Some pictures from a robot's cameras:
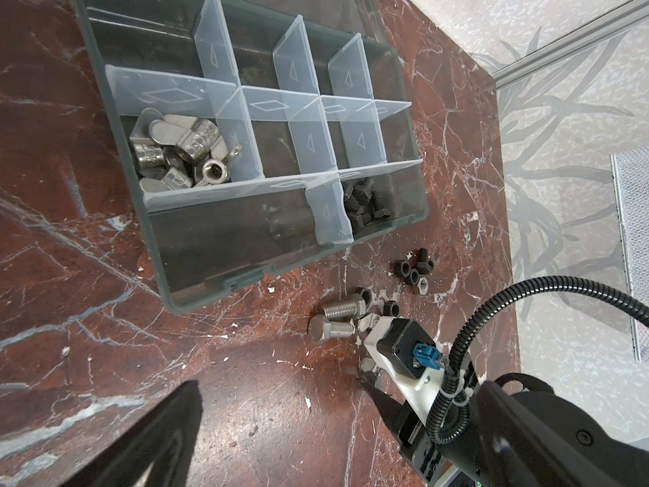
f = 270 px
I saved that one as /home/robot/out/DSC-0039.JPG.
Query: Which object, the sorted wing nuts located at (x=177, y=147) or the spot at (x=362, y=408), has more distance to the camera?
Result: The spot at (x=362, y=408).
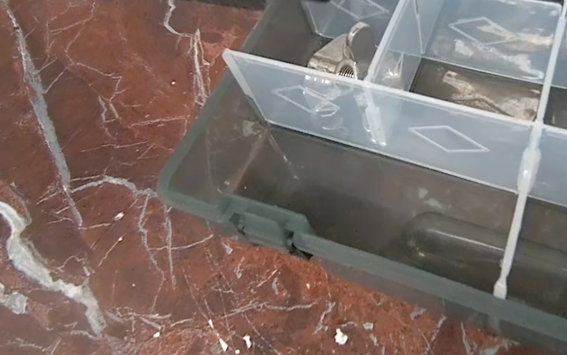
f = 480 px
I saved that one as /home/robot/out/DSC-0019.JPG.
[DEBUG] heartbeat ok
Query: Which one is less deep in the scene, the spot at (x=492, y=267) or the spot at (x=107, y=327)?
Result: The spot at (x=492, y=267).
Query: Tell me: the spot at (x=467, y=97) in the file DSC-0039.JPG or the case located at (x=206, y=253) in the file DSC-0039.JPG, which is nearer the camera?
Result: The case located at (x=206, y=253) in the file DSC-0039.JPG.
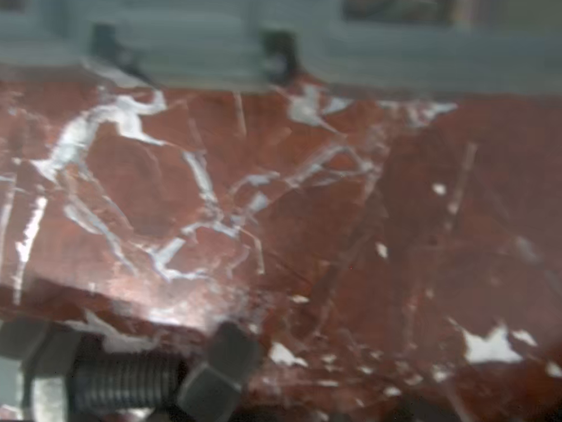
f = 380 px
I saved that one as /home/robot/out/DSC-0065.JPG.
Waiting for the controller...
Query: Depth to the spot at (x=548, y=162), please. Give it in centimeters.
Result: 9.1 centimeters.
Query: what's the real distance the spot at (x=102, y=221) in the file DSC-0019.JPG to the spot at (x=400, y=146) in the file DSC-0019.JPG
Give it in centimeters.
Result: 16.4 centimeters.
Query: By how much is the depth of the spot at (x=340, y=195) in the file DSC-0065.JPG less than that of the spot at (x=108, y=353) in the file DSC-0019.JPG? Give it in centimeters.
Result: 15.9 centimeters.
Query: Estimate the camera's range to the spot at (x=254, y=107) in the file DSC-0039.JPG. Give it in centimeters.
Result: 23.2 centimeters.
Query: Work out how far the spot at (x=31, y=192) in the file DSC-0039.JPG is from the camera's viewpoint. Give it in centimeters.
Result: 17.5 centimeters.
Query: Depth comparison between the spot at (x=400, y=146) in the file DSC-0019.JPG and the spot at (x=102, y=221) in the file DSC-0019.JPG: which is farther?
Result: The spot at (x=102, y=221) in the file DSC-0019.JPG.
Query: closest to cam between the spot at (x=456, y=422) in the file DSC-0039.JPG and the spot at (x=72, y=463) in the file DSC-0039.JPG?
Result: The spot at (x=72, y=463) in the file DSC-0039.JPG.
